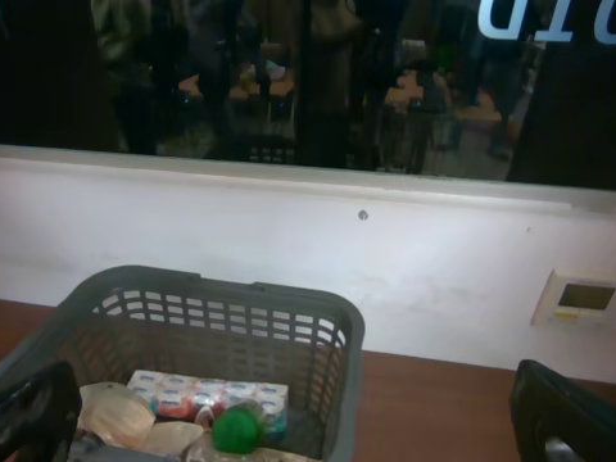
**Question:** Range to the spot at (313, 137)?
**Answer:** The depth at the spot at (313, 137) is 66.8 cm.

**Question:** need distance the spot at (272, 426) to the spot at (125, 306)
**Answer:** The distance separating the spot at (272, 426) and the spot at (125, 306) is roughly 30.9 cm.

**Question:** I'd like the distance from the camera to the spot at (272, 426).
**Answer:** The depth of the spot at (272, 426) is 66.5 cm.

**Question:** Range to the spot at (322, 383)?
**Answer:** Looking through the camera, the spot at (322, 383) is about 68.4 cm away.

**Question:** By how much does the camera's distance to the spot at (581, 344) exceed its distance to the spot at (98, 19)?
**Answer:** The additional distance from the camera to the spot at (581, 344), beyond the spot at (98, 19), is 19.0 cm.

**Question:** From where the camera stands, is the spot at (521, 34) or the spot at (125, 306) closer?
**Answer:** Looking at the spot at (521, 34) and the spot at (125, 306), the camera sits closer to the spot at (521, 34).

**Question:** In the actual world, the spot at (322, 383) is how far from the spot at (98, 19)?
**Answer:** The distance of the spot at (322, 383) from the spot at (98, 19) is about 66.8 cm.

